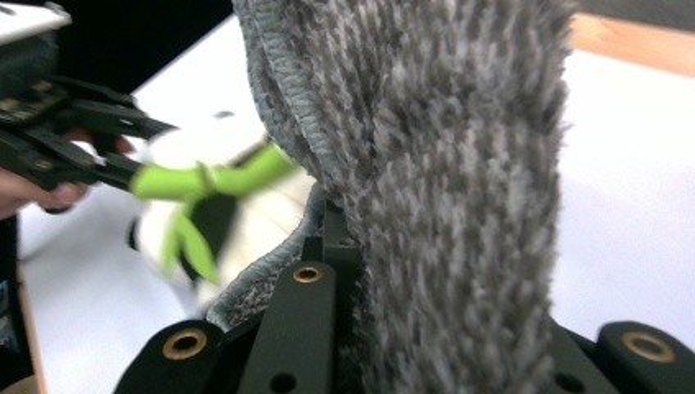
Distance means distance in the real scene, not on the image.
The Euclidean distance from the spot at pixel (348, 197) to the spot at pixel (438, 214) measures 0.031 metres.
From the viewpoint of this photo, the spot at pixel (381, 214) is 0.075 metres away.
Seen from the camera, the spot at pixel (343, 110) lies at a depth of 0.086 metres.
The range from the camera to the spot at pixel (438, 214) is 0.063 metres.
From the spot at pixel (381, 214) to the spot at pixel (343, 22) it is 0.046 metres.
